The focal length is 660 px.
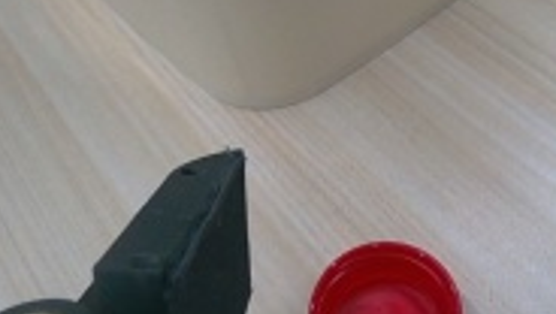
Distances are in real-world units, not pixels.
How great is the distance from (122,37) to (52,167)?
0.171ft

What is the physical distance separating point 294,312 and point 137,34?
0.113 m

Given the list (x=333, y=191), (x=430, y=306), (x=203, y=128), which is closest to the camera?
(x=430, y=306)

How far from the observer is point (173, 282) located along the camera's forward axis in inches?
2.79

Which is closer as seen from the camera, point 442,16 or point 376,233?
point 376,233

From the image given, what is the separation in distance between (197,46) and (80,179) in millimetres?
49

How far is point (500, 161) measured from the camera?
0.170 m

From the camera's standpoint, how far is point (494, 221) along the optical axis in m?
0.160

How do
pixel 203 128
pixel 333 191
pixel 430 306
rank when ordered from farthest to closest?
pixel 203 128 > pixel 333 191 > pixel 430 306

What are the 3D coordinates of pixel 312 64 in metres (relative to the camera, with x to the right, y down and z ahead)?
(0.010, -0.026, 0.183)

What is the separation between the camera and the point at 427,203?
0.545ft

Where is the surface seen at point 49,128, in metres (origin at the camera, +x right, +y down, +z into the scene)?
(-0.066, -0.008, 0.203)

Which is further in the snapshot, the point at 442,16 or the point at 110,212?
the point at 442,16

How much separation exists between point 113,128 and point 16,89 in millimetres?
39

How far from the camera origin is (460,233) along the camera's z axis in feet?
0.522

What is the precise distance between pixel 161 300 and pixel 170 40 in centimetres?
13.7

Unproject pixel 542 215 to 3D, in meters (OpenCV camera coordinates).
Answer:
(0.066, 0.015, 0.158)

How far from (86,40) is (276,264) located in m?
0.108

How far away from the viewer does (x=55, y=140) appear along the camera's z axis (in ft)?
0.657

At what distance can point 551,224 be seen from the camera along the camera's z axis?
0.156 m

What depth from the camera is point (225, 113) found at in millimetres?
196

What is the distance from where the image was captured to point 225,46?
174 millimetres

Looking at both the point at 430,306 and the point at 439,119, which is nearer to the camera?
the point at 430,306
